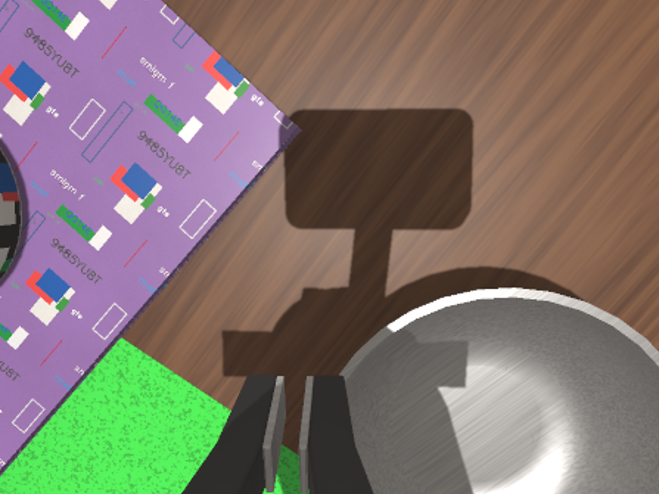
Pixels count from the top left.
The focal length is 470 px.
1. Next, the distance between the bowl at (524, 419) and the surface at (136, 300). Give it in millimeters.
About 161 mm apart.
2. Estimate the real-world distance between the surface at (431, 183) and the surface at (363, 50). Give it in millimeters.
I get 56 mm.
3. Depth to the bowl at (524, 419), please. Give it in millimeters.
Roughly 186 mm.
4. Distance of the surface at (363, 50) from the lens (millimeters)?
178 mm or so.
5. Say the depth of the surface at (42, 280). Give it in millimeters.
The depth is 189 mm.
